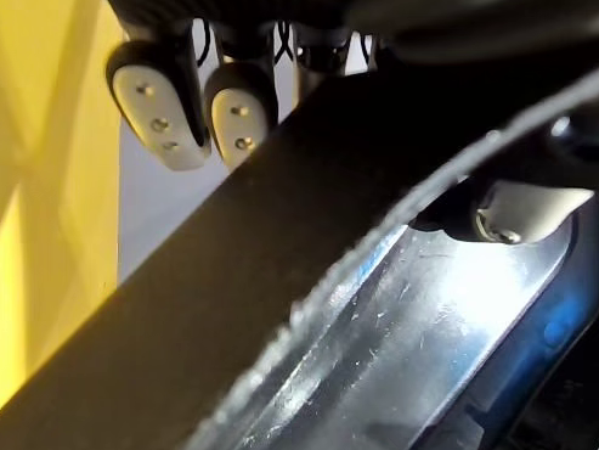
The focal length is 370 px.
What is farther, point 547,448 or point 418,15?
point 547,448

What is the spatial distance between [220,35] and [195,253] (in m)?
0.048

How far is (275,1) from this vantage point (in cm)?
6.3

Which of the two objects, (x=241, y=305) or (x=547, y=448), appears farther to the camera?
(x=547, y=448)

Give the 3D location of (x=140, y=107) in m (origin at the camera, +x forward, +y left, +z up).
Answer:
(0.094, 0.040, 0.030)

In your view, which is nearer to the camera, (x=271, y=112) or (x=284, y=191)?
(x=284, y=191)

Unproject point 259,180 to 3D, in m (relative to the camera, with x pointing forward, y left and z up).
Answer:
(0.065, 0.007, 0.008)

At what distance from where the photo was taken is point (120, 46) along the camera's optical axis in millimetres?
80

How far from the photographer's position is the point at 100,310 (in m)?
0.060

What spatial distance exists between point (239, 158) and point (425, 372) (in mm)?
144

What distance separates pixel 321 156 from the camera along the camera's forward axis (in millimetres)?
65

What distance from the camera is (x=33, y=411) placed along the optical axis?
0.169 feet

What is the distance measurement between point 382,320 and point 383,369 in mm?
28

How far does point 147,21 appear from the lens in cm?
7.2

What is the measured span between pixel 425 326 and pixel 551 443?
0.302ft

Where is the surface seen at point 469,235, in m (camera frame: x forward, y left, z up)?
(0.092, -0.043, -0.003)

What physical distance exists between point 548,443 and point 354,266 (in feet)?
0.676

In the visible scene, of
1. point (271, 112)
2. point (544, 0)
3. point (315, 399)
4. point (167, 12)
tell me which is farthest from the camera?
point (315, 399)

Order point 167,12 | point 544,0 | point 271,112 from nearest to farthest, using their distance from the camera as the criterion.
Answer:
point 544,0, point 167,12, point 271,112

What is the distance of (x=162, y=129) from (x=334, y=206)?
0.222ft

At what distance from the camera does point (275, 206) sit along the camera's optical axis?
0.061 meters

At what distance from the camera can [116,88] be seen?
0.289 feet

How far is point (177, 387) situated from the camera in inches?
1.92
